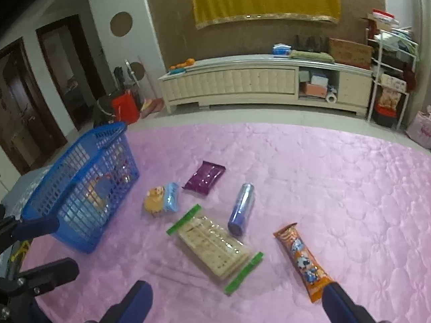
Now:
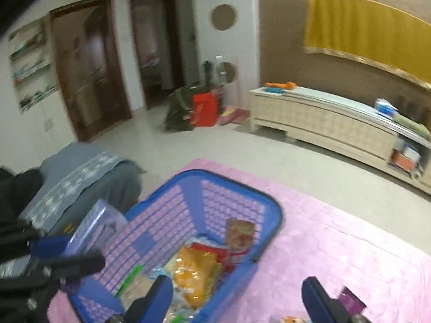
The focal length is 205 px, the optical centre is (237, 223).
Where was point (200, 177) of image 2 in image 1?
[91, 132]
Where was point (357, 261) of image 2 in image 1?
[219, 145]
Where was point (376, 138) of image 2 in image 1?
[279, 78]
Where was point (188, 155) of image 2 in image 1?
hidden
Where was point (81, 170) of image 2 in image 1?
[30, 186]
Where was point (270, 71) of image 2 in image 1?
[173, 56]
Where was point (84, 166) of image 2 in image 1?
[32, 183]
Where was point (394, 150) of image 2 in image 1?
[301, 82]
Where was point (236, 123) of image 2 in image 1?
[156, 111]
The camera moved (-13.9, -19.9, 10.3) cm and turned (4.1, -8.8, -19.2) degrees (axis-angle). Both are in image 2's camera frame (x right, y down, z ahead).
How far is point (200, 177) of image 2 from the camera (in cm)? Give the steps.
In image 1: (91, 132)
Lens distortion: too large to triangulate
Estimated depth ≈ 29.9 cm
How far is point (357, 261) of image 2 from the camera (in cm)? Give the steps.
In image 1: (219, 145)
Lens distortion: too large to triangulate
Estimated depth ≈ 32.1 cm
